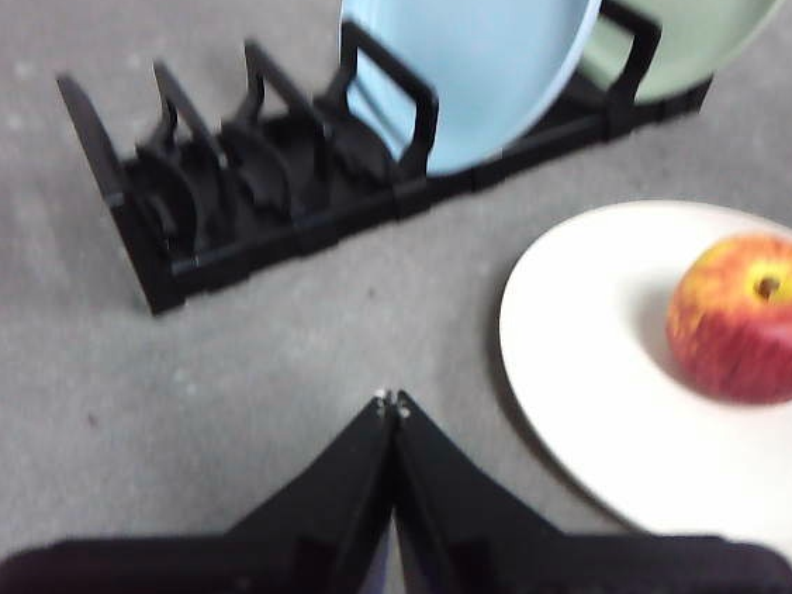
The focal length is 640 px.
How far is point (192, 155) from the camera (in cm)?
39.5
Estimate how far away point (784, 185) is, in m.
0.419
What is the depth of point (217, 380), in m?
0.309
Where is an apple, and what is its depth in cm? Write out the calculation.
Position in the image: (751, 318)
Opposite edges: (748, 234), (748, 403)
Size in pixels = 403 - 234 = 169 px
True size ≈ 7.5 cm
Distance from the camera = focal length × true size / size in pixels = 640 × 7.5 / 169 = 28.4 cm
